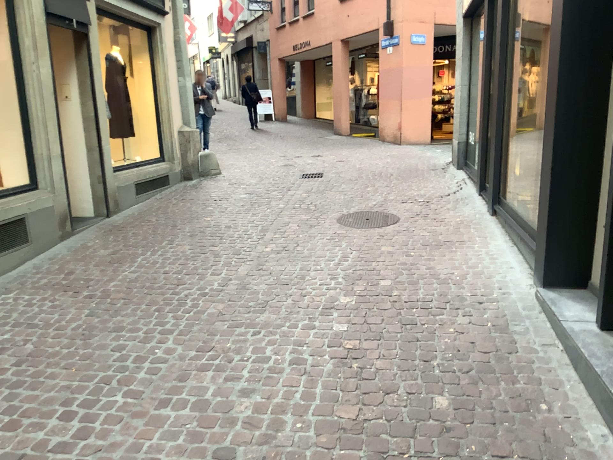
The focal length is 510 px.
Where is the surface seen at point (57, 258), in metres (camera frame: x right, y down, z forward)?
(-2.38, 0.28, 4.94)

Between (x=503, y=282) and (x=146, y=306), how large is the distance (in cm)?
262

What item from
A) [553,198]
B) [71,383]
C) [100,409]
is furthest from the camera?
[553,198]

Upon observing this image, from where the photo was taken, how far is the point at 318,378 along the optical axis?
8.90 feet

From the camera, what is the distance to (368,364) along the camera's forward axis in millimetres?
2814

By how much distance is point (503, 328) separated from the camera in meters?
3.08

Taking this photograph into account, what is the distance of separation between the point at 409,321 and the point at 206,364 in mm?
1304

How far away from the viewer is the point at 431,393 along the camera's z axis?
8.28ft

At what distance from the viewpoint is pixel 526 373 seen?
262 centimetres

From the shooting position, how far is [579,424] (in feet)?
7.34

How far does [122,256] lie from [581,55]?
13.4 ft

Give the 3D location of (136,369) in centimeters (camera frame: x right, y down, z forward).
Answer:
(-94, 79, 290)

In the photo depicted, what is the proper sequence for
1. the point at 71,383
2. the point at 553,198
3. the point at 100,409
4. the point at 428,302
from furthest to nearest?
the point at 428,302
the point at 553,198
the point at 71,383
the point at 100,409

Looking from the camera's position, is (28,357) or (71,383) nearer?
(71,383)

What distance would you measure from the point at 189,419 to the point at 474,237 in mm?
3259

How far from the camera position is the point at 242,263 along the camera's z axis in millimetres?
4531

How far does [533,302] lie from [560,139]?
3.52 ft

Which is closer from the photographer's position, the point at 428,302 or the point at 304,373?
the point at 304,373

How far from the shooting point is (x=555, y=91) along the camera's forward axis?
3150 mm

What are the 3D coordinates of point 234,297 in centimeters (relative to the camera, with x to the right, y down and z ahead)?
(-50, 50, 383)

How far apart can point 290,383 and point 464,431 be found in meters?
0.91

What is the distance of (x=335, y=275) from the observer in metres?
4.12

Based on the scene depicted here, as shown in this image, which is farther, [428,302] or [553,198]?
[428,302]
